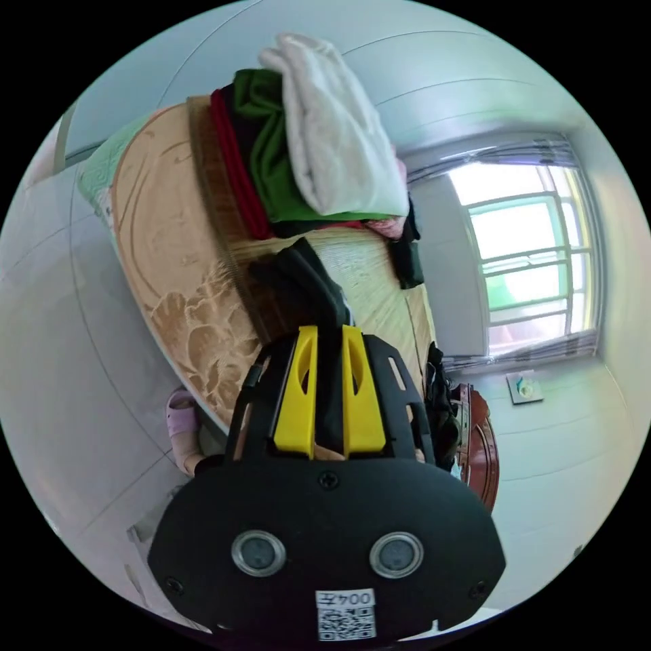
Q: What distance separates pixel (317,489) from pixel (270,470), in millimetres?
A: Just about 16 millimetres.
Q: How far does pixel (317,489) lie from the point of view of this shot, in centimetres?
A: Roughly 4.4 centimetres.
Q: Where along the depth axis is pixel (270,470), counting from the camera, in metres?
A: It's roughly 0.048 metres from the lens.
